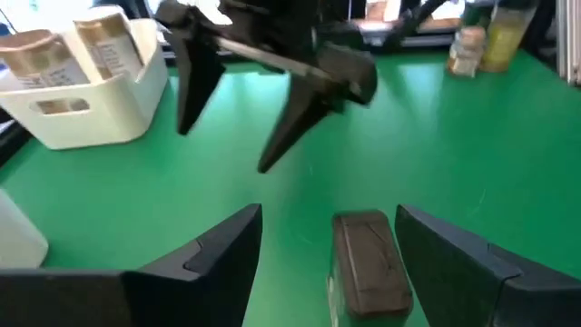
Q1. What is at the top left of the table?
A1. It is a white bin with jars in it.

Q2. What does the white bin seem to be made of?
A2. Plastic

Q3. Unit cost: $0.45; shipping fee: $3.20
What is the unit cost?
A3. The unit cost is $0.45.

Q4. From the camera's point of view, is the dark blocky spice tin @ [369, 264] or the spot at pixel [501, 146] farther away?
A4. The spot at pixel [501, 146].

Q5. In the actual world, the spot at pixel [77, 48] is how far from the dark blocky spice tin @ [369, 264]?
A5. Roughly 47.4 cm.

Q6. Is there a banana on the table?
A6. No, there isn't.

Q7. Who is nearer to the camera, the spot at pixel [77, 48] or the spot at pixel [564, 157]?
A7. The spot at pixel [564, 157].

